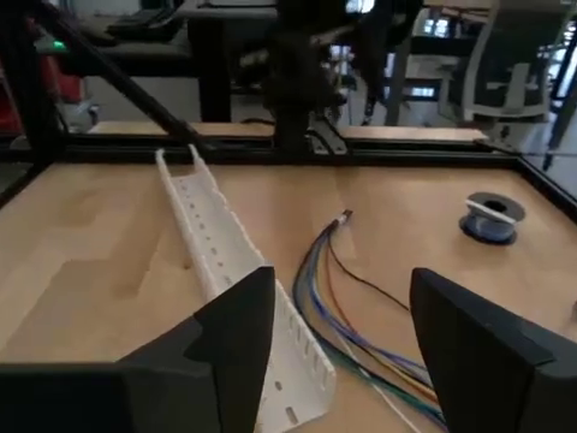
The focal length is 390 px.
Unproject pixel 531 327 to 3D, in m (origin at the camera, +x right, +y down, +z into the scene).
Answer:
(0.044, 0.020, 0.068)

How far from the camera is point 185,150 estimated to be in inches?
23.20

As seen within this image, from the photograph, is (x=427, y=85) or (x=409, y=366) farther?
(x=427, y=85)

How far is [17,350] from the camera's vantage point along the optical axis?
30.9 cm

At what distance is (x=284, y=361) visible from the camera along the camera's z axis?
0.304 m

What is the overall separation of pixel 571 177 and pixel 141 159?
273.3 centimetres

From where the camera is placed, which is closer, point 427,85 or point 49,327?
point 49,327

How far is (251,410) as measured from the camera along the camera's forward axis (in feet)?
0.273

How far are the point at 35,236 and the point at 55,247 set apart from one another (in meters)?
0.036

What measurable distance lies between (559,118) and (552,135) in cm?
11.7

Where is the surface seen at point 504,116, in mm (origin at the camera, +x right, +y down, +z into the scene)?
(1163, -541, 2035)

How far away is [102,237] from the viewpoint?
0.437m

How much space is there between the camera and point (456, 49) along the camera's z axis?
7.014ft

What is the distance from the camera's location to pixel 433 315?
0.088m

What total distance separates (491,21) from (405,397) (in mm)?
2145

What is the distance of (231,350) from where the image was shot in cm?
6.7

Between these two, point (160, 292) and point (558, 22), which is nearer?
point (160, 292)

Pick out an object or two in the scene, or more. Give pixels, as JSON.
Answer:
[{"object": "cables", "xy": [339, 307]}]
